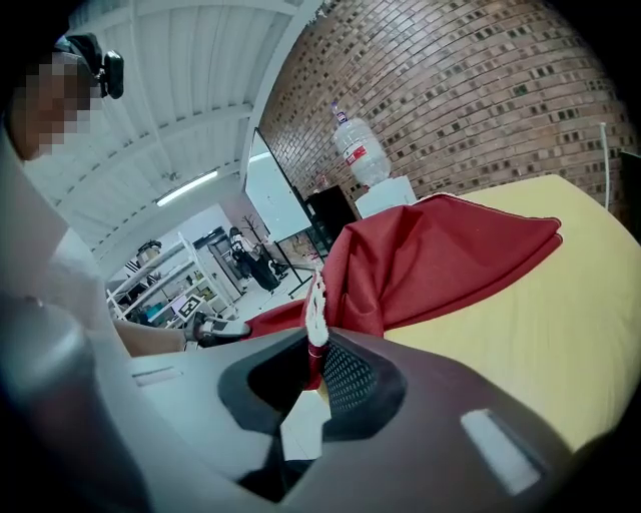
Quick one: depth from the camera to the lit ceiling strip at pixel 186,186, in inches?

About 75.6 inches

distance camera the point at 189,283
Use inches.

About 98.4 inches

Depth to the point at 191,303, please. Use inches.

About 11.1 inches

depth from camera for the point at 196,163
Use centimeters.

About 214.4 centimeters

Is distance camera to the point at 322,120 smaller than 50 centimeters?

No

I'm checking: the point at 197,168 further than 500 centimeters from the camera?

No

